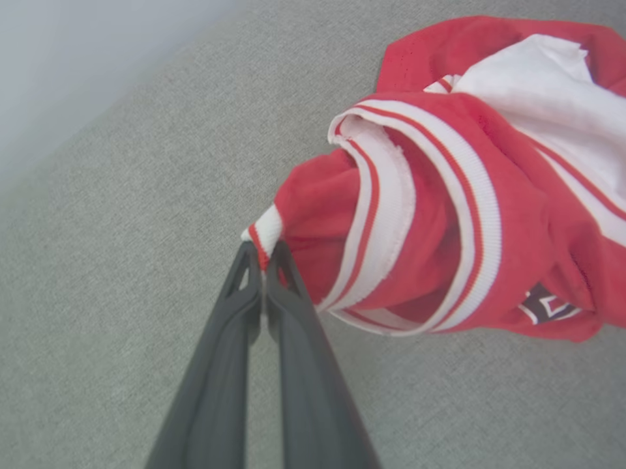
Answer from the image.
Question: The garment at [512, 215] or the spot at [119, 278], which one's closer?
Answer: The garment at [512, 215].

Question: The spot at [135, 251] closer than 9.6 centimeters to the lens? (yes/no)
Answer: No.

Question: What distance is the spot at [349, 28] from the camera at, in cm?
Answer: 26.4 centimeters.

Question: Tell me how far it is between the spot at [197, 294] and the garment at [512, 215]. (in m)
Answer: 0.181 meters.

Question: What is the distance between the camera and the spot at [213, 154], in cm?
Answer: 23.9 centimeters.

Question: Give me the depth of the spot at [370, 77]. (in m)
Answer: 0.247 meters.

